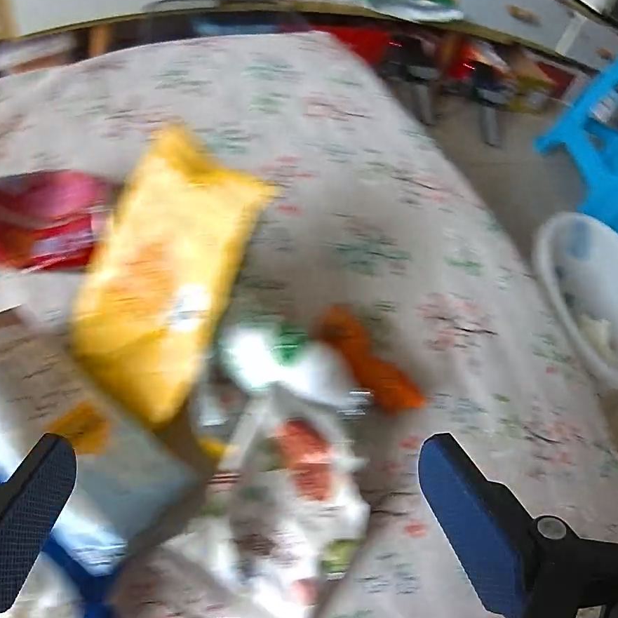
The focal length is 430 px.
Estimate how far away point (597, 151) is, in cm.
72.5
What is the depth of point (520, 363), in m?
0.234
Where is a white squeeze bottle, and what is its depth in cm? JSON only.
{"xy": [291, 355], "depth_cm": 18.0}
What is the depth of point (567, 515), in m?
0.190
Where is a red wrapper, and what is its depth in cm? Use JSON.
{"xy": [38, 222], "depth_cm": 20.6}
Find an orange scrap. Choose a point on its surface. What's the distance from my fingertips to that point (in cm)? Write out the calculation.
Where the fingertips would meet: at (250, 427), depth ~ 13.1 cm
Orange scrap: at (369, 355), depth ~ 20.8 cm
Ahead = object depth - fingertip depth = 20.8 - 13.1 = 7.7 cm
Right of the fingertips ~ 5.9 cm
Down from the fingertips ~ -1.5 cm
Straight-line distance = sqrt(ahead**2 + right**2 + down**2) = sqrt(7.7**2 + 5.9**2 + (-1.5)**2) = 9.8 cm
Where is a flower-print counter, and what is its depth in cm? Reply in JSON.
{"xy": [403, 139], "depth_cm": 31.5}
